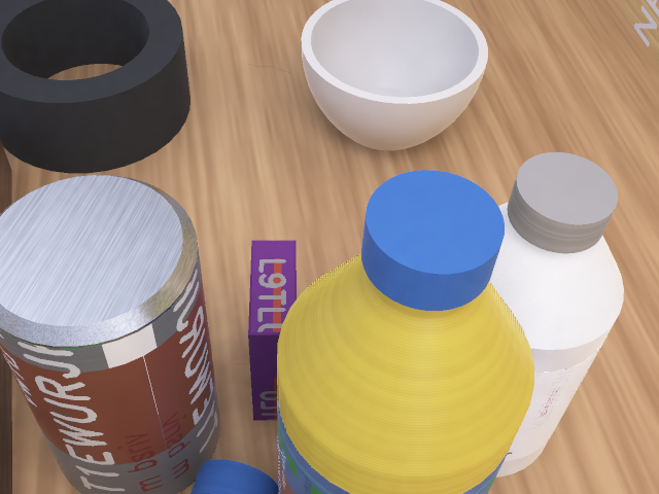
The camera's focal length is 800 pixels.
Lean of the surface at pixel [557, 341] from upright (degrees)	32
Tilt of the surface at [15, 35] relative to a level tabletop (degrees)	90
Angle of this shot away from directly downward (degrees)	40
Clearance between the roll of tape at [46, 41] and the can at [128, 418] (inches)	5
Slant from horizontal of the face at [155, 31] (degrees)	0
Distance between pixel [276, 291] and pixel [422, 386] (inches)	5
